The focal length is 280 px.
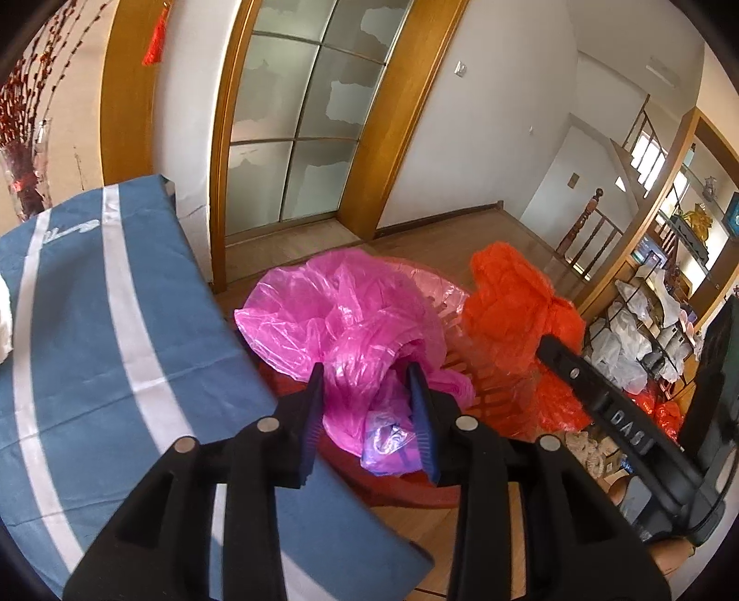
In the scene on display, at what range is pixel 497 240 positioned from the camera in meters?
2.60

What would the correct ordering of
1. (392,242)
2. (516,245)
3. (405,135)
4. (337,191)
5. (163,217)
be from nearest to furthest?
(163,217), (405,135), (337,191), (392,242), (516,245)

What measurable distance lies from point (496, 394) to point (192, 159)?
952 mm

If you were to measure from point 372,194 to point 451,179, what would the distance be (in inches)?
32.15

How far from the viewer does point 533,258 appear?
268.4 centimetres

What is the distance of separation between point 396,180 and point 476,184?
1274 millimetres

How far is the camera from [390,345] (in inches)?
4.26

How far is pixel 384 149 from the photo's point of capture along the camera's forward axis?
1371 mm

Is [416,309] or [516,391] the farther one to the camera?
[516,391]

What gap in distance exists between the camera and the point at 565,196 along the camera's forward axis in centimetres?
387.4

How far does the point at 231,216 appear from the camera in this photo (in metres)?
1.26

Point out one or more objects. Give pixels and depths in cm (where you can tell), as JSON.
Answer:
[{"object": "blue-clothed worktop", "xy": [116, 324]}, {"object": "pink bag", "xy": [342, 315], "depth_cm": 12.8}]

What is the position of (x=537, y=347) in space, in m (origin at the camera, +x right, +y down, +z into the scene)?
(0.111, 0.030, 0.160)

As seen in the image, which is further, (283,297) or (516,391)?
(516,391)

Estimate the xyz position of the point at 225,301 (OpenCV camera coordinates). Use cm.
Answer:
(-61.1, -0.3, 112.0)

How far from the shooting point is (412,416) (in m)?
0.10

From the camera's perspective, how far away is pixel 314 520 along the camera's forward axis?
0.13 metres

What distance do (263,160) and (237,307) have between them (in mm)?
694
